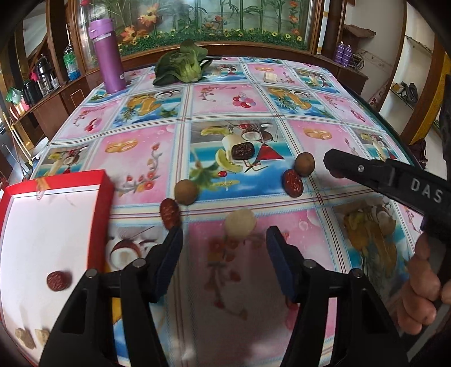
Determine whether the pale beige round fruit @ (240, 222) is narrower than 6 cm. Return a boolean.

True

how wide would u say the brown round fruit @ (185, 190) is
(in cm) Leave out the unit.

2.1

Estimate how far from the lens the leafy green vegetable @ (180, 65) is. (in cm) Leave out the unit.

29.1

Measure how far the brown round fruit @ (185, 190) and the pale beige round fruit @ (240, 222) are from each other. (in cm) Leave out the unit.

5.4

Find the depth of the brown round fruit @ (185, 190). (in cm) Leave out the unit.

14.6

